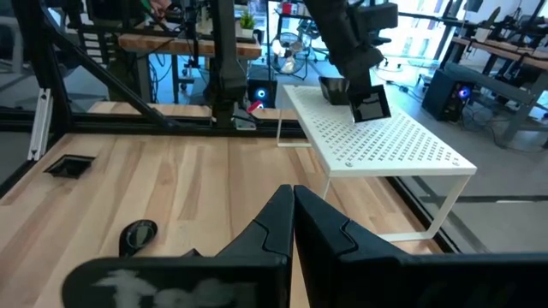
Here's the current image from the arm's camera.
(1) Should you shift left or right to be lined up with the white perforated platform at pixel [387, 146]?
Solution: For the white perforated platform at pixel [387, 146], it's right.
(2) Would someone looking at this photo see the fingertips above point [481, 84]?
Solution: No.
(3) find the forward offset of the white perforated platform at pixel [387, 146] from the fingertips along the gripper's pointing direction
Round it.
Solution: 31 cm along the approach axis.
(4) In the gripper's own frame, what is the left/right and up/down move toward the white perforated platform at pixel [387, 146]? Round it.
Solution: Aligning the claw with the white perforated platform at pixel [387, 146] in the gripper frame takes 17 cm right and 9 cm down.
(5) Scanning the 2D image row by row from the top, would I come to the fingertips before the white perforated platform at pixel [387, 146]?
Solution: No.
